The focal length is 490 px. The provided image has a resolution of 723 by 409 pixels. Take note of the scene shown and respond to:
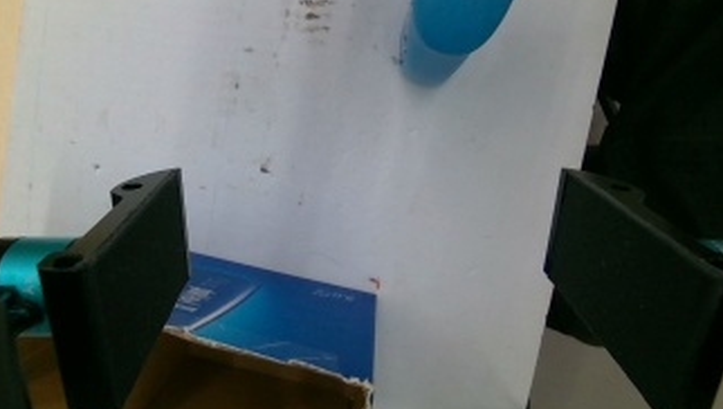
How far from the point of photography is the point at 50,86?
41.6cm

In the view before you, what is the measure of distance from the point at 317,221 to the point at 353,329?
11.7cm

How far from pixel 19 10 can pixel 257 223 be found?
300mm

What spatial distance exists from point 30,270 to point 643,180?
0.474 meters

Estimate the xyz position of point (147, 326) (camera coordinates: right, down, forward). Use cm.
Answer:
(-3.7, 2.1, 8.3)

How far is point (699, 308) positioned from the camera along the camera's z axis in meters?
0.070

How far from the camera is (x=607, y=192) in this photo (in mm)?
90

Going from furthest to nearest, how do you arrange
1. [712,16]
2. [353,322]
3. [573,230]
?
1. [712,16]
2. [353,322]
3. [573,230]

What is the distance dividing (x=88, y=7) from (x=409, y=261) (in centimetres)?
36.0

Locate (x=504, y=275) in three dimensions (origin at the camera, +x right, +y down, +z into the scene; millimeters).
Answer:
(119, 59, 423)

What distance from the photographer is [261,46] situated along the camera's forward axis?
0.407 metres

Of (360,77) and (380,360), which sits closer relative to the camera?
(360,77)

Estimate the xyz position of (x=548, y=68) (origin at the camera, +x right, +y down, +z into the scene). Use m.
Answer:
(0.151, -0.111, 0.403)

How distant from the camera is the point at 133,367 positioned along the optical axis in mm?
78

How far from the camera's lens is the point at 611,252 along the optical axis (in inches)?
3.47

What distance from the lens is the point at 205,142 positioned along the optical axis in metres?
0.418

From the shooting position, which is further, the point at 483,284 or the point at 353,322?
the point at 483,284

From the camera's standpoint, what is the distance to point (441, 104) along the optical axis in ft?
1.340

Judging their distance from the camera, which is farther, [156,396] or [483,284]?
[483,284]

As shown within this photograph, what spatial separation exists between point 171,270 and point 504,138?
1.177 feet

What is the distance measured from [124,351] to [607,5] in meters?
0.438

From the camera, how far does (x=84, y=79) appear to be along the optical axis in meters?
0.415

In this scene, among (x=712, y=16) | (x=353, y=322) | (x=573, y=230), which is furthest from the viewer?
(x=712, y=16)
